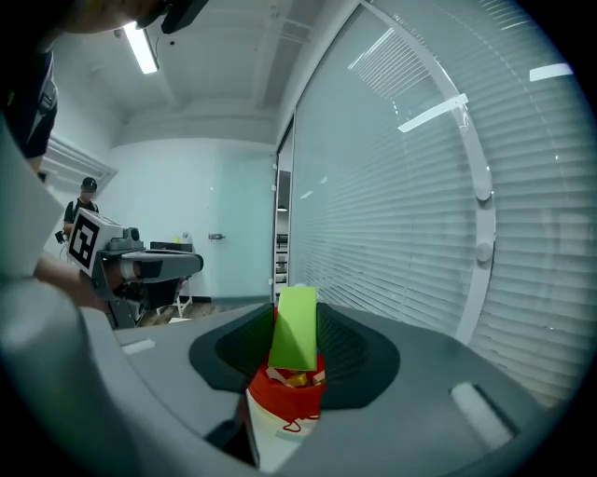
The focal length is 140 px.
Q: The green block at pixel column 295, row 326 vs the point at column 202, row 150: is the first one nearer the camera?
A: Yes.
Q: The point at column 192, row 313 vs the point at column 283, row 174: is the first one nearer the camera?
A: Yes.
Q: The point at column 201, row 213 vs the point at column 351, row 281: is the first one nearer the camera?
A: No.
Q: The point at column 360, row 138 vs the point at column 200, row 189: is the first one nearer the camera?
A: Yes.
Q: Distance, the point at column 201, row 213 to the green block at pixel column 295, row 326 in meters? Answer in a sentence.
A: The point at column 201, row 213 and the green block at pixel column 295, row 326 are 2.07 m apart.
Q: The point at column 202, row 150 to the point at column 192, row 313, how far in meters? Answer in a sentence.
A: The distance separating the point at column 202, row 150 and the point at column 192, row 313 is roughly 2.24 m.
